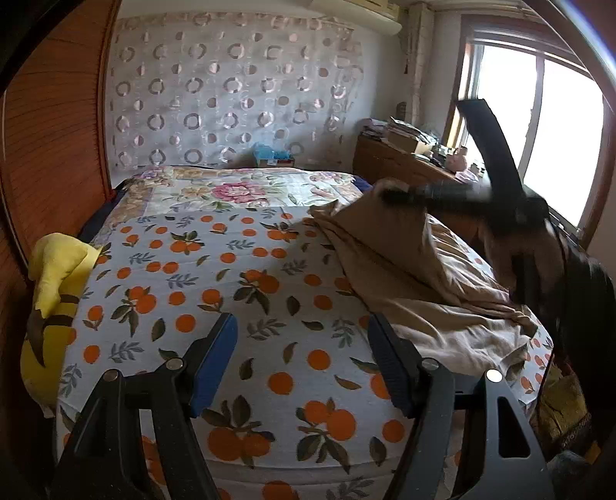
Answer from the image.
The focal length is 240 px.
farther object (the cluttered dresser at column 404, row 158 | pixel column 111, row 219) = The cluttered dresser at column 404, row 158.
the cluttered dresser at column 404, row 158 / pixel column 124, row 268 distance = 1.878 meters.
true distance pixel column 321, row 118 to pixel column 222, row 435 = 2.196 meters.
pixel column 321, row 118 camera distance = 1.836 meters.
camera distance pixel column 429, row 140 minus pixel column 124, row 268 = 1.297 meters.
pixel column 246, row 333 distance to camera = 0.195 meters.
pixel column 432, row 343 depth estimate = 0.203 meters.
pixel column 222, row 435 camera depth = 0.122 meters.
